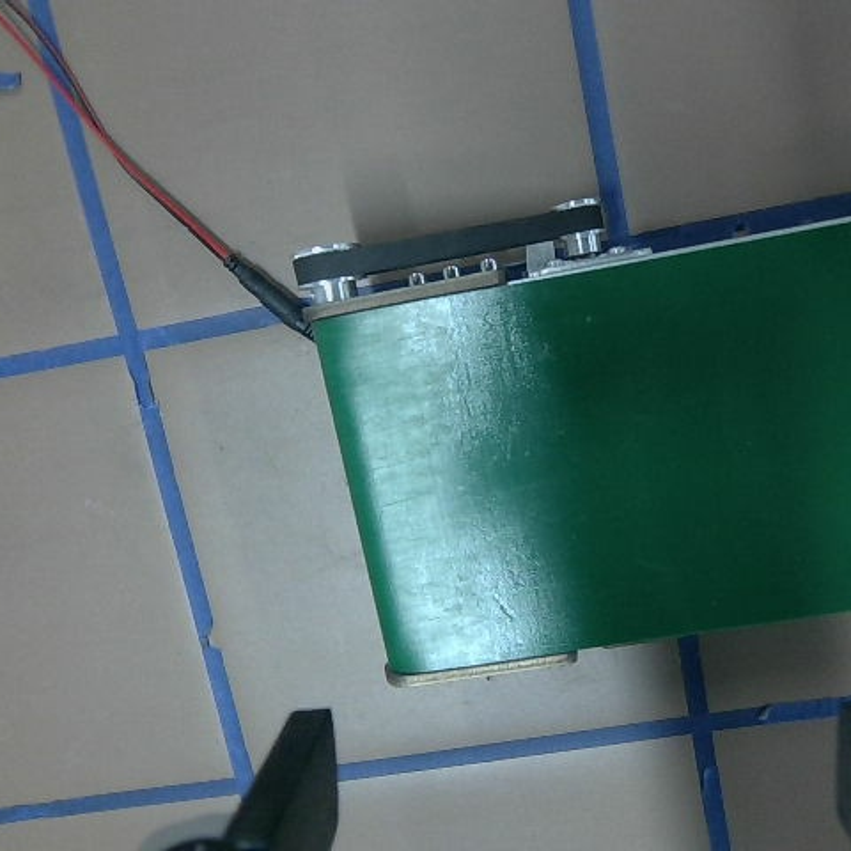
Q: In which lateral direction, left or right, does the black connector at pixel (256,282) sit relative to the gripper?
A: Left
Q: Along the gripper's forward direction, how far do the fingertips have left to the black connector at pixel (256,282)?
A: 234 millimeters
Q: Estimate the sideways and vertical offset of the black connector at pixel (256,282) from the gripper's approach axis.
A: Left by 135 millimeters and up by 99 millimeters
